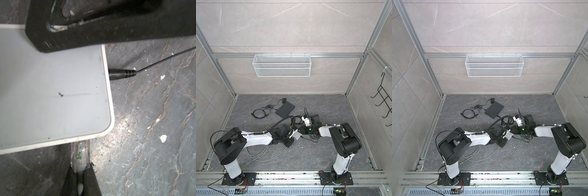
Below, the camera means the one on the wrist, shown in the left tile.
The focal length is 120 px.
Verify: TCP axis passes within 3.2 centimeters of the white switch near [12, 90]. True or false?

false

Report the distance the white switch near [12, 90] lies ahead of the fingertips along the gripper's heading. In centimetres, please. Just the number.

0.9

